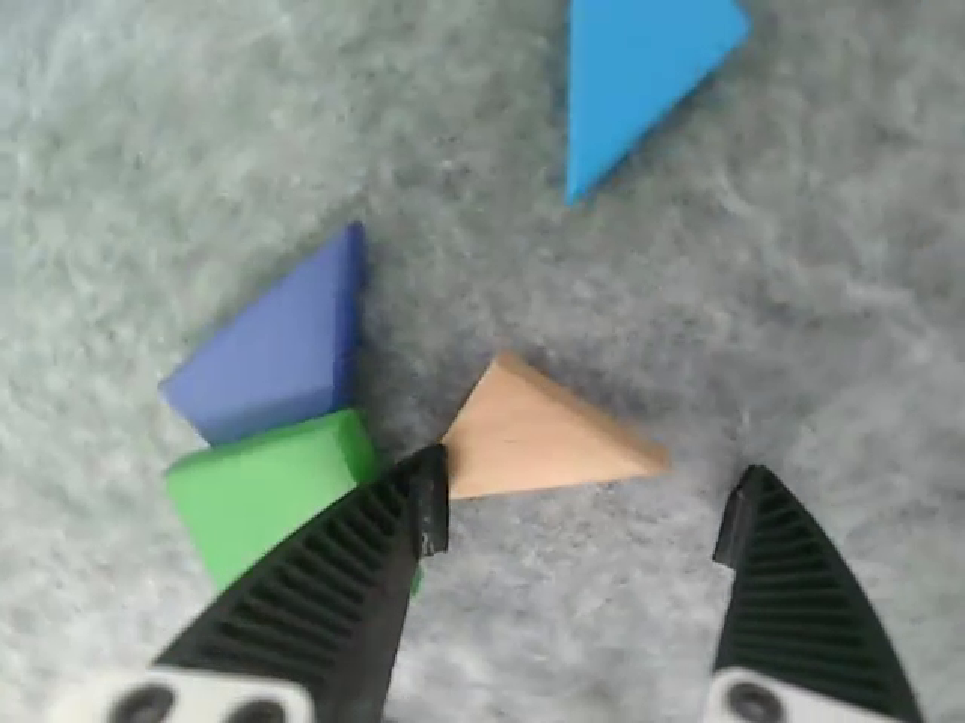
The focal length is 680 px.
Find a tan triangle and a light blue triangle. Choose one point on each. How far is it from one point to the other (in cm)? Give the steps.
Tan triangle: at (536, 439), depth ≈ 11.6 cm
Light blue triangle: at (635, 68), depth ≈ 9.5 cm
Gap in the image plane ≈ 5.5 cm
Depth gap = 11.6 - 9.5 = 2.1 cm
Total distance = √(gap in the image plane² + depth gap²) = √(5.5² + 2.1²) = 5.9 cm
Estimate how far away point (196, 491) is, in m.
0.119
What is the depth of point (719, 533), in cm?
11.1
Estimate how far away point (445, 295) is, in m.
0.118
